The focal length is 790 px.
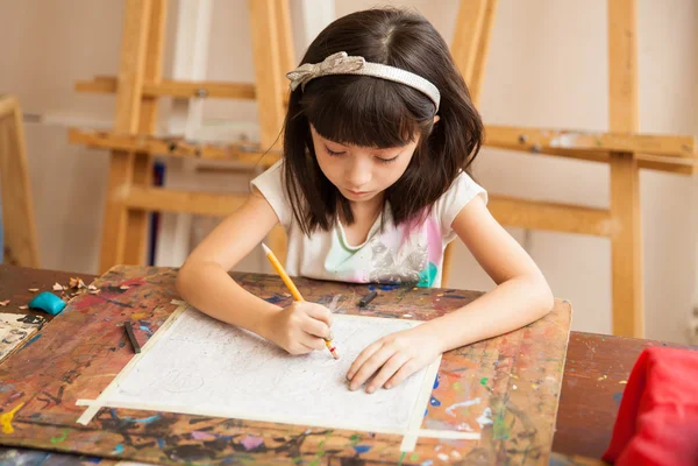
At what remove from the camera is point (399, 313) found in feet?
3.92

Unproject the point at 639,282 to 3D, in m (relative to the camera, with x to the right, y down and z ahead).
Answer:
(0.72, 0.12, 1.94)

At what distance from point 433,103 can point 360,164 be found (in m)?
0.17

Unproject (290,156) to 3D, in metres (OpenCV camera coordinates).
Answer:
(-0.10, -0.14, 1.40)

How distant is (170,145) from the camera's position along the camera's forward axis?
214 centimetres

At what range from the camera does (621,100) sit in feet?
6.19

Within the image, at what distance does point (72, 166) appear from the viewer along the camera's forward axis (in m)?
2.75

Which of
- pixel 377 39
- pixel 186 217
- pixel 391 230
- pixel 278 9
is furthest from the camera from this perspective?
pixel 186 217

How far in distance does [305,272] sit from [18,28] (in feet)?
5.78

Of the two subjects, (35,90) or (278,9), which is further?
(35,90)

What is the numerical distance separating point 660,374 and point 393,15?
2.35ft

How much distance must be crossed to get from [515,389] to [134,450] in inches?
17.8

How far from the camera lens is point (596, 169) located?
2.26 metres

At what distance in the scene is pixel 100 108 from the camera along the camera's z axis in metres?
2.68

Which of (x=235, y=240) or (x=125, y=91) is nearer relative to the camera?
(x=235, y=240)

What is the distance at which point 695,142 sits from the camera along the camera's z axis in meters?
1.75

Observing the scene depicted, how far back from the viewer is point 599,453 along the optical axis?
2.87 feet

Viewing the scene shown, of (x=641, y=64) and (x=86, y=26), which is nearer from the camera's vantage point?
(x=641, y=64)

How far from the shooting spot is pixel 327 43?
125 cm

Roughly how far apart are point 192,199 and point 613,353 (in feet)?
4.59

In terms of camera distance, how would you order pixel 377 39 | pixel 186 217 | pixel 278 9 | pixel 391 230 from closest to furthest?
pixel 377 39 < pixel 391 230 < pixel 278 9 < pixel 186 217

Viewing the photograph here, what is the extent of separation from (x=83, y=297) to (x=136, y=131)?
43.1 inches

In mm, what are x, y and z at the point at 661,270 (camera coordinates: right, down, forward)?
(914, 111, 2297)
